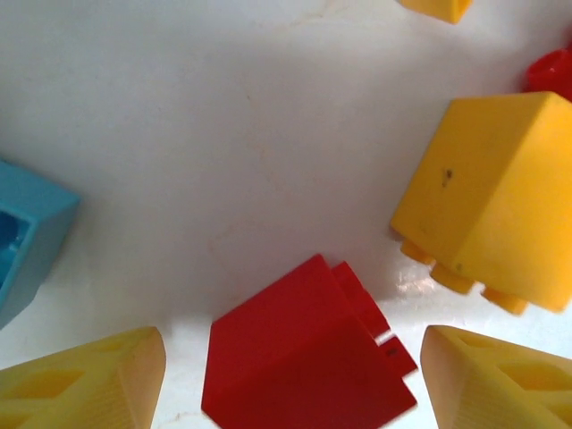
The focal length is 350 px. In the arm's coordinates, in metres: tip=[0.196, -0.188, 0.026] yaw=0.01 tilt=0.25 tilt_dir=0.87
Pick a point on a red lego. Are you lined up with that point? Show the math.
Red lego: pixel (297, 361)
Spot straight below the gripper: (292, 344)
Gap right in the image ≈ -0.002 m
Gap up in the image ≈ 0.009 m (as if seen from straight overhead; perspective puts the point's pixel below the landing spot)
Image right, in the arm's axes = (cos(yaw), sin(yaw)) = (cos(0.01), sin(0.01)) = (1.000, 0.010)
Image up, in the arm's axes = (-sin(yaw), cos(yaw)) = (-0.010, 1.000)
Move = gap right × image right + gap up × image up = -0.002 × (1.000, 0.010) + 0.009 × (-0.010, 1.000) = (-0.002, 0.009) m
Goal = tip + move = (0.196, -0.188) + (-0.002, 0.009) = (0.194, -0.179) m
Length of the move = √((-0.002)² + 0.009²) = 0.009 m
Lined up (within 0.02 m)? 0.009 < 0.02, so yes
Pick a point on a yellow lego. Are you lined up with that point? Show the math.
Yellow lego: pixel (485, 207)
Spot straight below the gripper: (292, 344)
Gap right in the image ≈ 0.035 m
Gap up in the image ≈ 0.041 m
Image right, in the arm's axes = (cos(yaw), sin(yaw)) = (cos(0.01), sin(0.01)) = (1.000, 0.010)
Image up, in the arm's axes = (-sin(yaw), cos(yaw)) = (-0.010, 1.000)
Move = gap right × image right + gap up × image up = 0.035 × (1.000, 0.010) + 0.041 × (-0.010, 1.000) = (0.035, 0.041) m
Goal = tip + move = (0.196, -0.188) + (0.035, 0.041) = (0.231, -0.147) m
Length of the move = √(0.035² + 0.041²) = 0.054 m
Lined up (within 0.02 m)? 0.054 ≥ 0.02, so no
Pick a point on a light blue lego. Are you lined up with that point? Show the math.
Light blue lego: pixel (38, 209)
Spot straight below the gripper: (292, 344)
Gap right in the image ≈ -0.052 m
Gap up in the image ≈ 0.042 m
Image right, in the arm's axes = (cos(yaw), sin(yaw)) = (cos(0.01), sin(0.01)) = (1.000, 0.010)
Image up, in the arm's axes = (-sin(yaw), cos(yaw)) = (-0.010, 1.000)
Move = gap right × image right + gap up × image up = -0.052 × (1.000, 0.010) + 0.042 × (-0.010, 1.000) = (-0.052, 0.041) m
Goal = tip + move = (0.196, -0.188) + (-0.052, 0.041) = (0.144, -0.147) m
Length of the move = √((-0.052)² + 0.041²) = 0.066 m
Lined up (within 0.02 m)? 0.066 ≥ 0.02, so no
